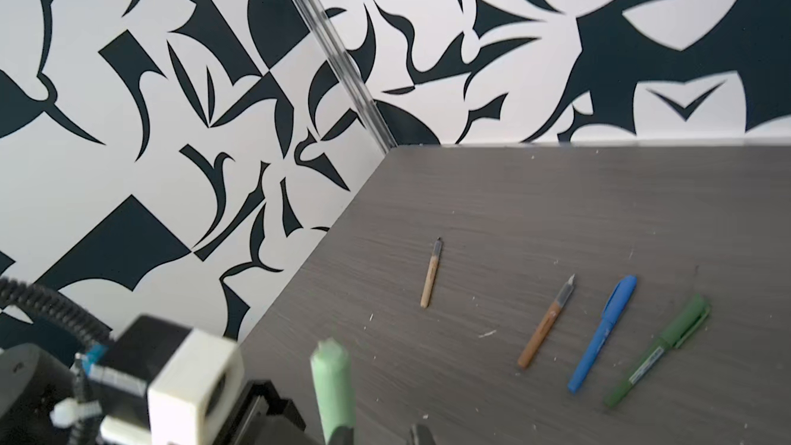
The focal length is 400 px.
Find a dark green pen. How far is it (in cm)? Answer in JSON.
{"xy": [684, 324], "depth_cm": 37.8}
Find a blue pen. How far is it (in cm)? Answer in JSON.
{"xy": [624, 287], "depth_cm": 43.1}
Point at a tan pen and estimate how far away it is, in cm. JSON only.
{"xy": [569, 287], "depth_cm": 46.9}
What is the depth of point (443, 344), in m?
0.509
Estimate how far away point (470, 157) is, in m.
0.753
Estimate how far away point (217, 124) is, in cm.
73.2
